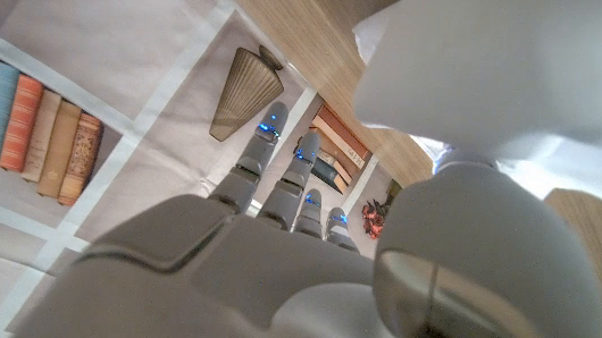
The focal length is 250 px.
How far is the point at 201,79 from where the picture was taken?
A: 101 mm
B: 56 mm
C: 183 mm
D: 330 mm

D: 330 mm

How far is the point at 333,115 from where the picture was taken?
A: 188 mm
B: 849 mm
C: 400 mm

C: 400 mm

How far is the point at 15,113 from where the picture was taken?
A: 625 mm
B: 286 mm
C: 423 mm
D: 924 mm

B: 286 mm

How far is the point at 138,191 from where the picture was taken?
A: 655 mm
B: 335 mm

B: 335 mm

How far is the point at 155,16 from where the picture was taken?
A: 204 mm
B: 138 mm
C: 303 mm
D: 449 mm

C: 303 mm

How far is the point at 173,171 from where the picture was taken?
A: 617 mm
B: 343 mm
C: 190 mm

B: 343 mm

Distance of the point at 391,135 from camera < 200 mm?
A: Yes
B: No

B: No

